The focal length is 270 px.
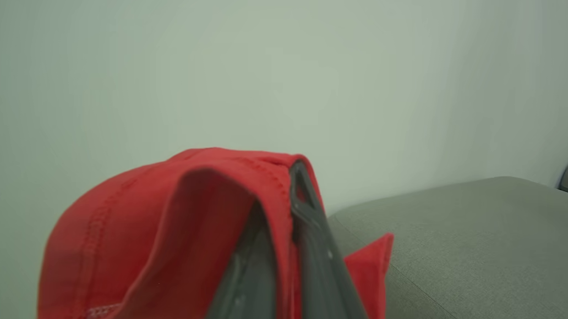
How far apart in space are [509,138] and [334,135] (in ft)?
3.025

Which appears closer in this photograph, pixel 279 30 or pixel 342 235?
pixel 279 30

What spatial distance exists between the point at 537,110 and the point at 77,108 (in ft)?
4.911

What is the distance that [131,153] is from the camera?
0.506m

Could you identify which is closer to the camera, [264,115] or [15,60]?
[15,60]

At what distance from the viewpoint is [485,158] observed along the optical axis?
1.058m

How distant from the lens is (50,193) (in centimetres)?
46.3

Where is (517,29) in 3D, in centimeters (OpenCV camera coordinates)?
(79.3, -44.1, 85.9)

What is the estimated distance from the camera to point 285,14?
53.6 cm

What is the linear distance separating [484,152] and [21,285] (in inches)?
57.39

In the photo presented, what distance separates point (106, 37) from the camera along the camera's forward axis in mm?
419

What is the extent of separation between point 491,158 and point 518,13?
0.546 metres

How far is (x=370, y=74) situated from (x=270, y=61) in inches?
11.03

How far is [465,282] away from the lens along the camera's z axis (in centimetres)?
50.2

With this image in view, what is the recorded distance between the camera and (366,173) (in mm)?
810

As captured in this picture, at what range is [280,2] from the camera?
52.3cm

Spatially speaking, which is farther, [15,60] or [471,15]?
[471,15]

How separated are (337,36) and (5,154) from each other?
67.1 centimetres

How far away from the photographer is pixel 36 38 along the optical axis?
379mm

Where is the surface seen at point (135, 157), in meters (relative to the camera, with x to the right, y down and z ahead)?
(-0.288, -0.005, 0.511)

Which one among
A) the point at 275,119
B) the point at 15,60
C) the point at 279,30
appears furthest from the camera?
the point at 275,119

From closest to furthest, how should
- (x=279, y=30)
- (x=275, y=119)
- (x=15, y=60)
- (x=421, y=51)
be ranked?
(x=15, y=60) < (x=279, y=30) < (x=275, y=119) < (x=421, y=51)

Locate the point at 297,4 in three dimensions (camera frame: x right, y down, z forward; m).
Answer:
(0.028, -0.319, 0.539)
